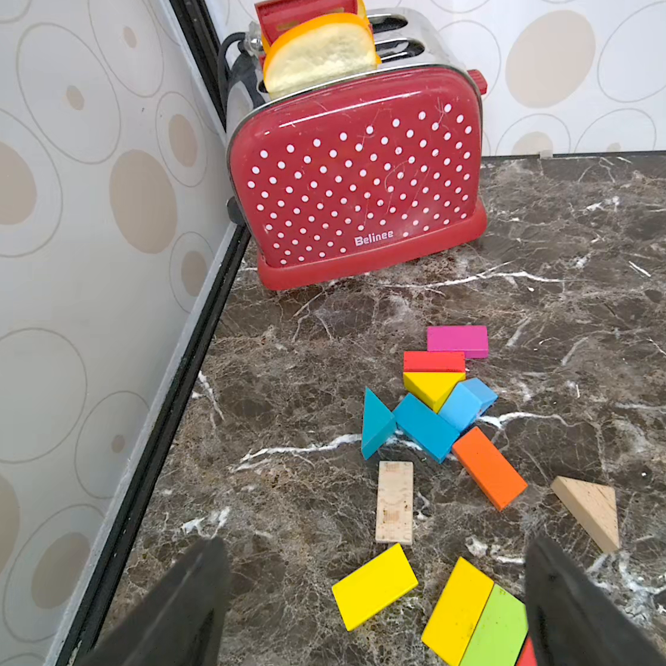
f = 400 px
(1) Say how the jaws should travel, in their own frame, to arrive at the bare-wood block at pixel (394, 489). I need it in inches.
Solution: right: 0.8 in, then down: 6.8 in, then forward: 7.2 in
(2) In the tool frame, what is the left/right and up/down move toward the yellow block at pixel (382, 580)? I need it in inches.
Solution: right: 0.3 in, then down: 8.0 in
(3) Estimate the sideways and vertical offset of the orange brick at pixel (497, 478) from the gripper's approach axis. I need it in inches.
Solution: right: 4.1 in, then down: 6.3 in
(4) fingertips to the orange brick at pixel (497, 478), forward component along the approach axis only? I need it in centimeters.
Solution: 17.9 cm
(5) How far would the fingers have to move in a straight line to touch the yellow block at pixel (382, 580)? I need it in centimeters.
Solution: 24.1 cm
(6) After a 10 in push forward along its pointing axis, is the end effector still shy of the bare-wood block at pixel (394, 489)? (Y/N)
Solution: N
